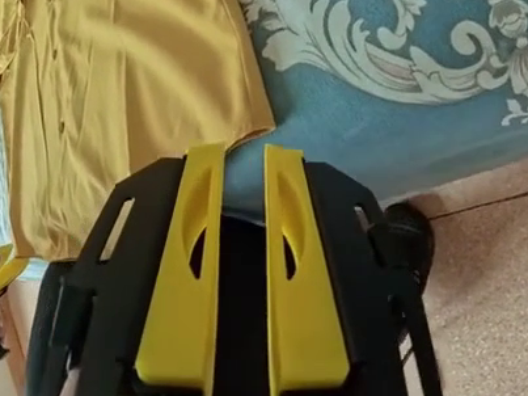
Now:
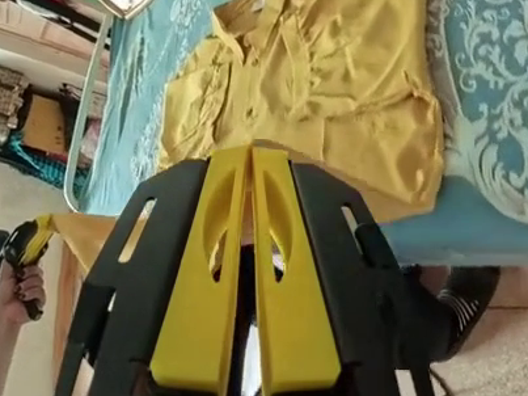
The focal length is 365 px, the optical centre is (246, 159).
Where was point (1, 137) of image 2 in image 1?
out of view
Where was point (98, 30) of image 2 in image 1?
out of view
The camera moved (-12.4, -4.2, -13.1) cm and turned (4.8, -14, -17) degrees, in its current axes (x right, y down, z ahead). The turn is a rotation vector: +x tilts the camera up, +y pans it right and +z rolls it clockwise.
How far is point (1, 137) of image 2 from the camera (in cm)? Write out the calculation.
In image 1: out of view, so can't triangulate
Depth by eye ~ 249.8 cm
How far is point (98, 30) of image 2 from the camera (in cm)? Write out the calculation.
In image 1: out of view, so can't triangulate
Depth by eye ~ 166.4 cm
